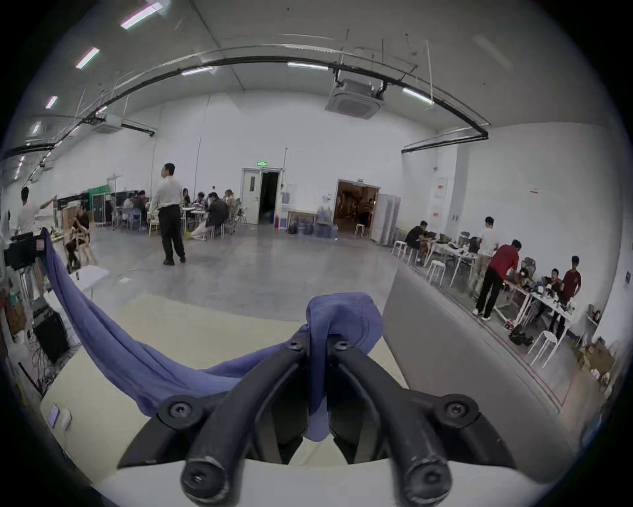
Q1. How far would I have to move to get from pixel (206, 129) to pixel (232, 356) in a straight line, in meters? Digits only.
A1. 7.19

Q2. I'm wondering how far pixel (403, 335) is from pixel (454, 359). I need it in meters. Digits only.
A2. 0.41

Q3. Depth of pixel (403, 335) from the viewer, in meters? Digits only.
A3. 0.95

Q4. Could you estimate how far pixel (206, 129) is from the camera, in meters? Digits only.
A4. 4.86

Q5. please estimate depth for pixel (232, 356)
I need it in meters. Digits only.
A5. 0.84

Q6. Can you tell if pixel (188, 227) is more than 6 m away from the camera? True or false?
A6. false

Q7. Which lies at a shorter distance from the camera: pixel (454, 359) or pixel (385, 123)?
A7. pixel (454, 359)

